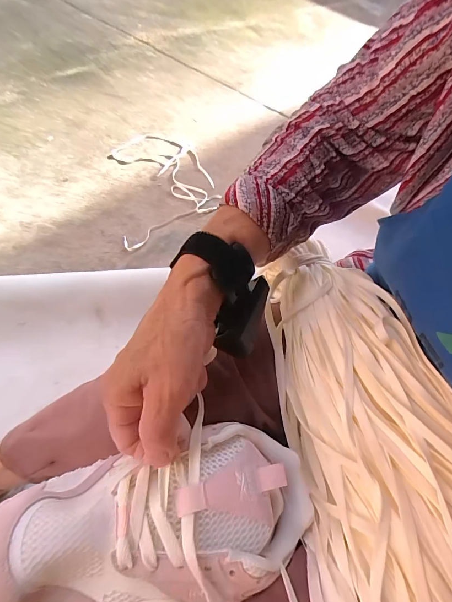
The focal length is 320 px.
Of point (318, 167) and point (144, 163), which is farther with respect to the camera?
point (144, 163)

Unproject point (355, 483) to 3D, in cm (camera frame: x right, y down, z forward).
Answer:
(9.8, 13.7, 23.6)

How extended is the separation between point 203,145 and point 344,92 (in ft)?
3.67

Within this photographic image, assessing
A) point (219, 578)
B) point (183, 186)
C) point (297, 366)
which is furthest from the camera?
point (183, 186)

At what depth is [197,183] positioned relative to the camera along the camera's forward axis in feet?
3.55

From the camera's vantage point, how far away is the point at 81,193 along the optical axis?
3.402 feet

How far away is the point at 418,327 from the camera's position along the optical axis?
9.30 inches

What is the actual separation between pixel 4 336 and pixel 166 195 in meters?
0.58

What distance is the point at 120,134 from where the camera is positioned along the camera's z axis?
126.0 centimetres

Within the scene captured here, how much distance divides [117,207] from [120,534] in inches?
36.50

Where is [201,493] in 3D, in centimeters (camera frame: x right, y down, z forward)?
(-1.6, 12.7, 21.5)

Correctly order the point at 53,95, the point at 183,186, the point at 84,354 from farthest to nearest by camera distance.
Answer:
the point at 53,95 > the point at 183,186 > the point at 84,354

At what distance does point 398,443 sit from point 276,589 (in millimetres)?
131

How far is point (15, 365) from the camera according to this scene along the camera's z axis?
2.219ft

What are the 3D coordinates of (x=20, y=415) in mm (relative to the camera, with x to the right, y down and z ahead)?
(-381, 212, 629)

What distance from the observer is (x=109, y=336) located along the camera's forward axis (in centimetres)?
70.5

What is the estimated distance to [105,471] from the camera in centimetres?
24.9

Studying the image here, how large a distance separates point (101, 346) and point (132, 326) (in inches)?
2.84

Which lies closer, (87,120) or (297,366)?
(297,366)

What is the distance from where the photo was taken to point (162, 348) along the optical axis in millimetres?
195

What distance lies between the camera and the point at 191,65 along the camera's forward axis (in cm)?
181.5

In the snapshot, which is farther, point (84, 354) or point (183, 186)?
point (183, 186)
